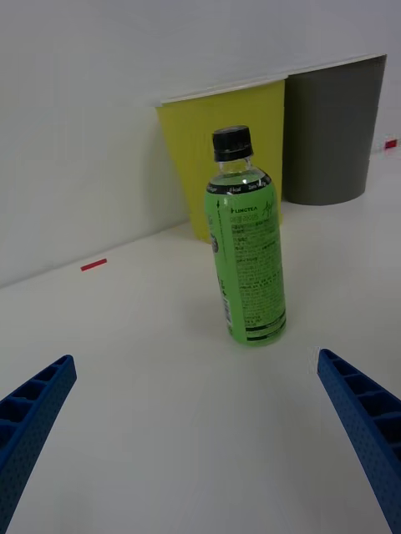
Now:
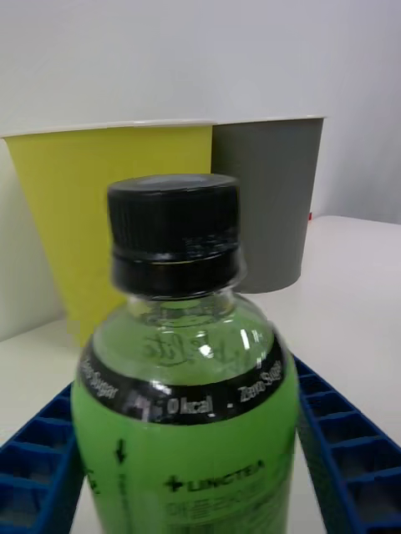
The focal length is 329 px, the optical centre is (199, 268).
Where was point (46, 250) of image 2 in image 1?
[180, 173]
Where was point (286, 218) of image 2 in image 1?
[349, 143]
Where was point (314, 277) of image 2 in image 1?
[377, 193]
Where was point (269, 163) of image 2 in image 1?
[333, 100]
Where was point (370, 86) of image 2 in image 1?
out of view
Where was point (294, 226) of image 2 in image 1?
[356, 150]
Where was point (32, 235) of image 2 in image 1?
[168, 167]
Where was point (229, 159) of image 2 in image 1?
[301, 101]
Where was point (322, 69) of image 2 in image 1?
out of view
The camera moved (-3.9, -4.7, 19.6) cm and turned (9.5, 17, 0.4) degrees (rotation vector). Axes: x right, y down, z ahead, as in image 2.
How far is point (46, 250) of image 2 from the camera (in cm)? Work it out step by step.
In image 1: (180, 173)
Lens distortion: small
With the camera's turn undone = (180, 173) rotated by (-9.5, -17, -0.4) degrees = (79, 227)
Parallax in x = 79 - 46 = 33 px
Pixels from centre = 79 - 199 = -120 px
Depth = (focal length * move right - pixels from centre * move ahead) / parallax = (329 * (-3.9) - (-120) * 19.6) / 33 = (-1283.1 - (-2352)) / 33 = 1068.9 / 33 = 32.4 cm
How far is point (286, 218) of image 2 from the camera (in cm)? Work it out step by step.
In image 1: (349, 143)
Lens distortion: small
With the camera's turn undone = (349, 143) rotated by (-9.5, -17, -0.4) degrees = (238, 209)
Parallax in x = 238 - 286 = -48 px
Pixels from centre = 238 - 199 = 39 px
Depth = (focal length * move right - pixels from centre * move ahead) / parallax = (329 * (-3.9) - 39 * 19.6) / (-48) = (-1283.1 - 764.4) / (-48) = -2047.5 / (-48) = 42.7 cm
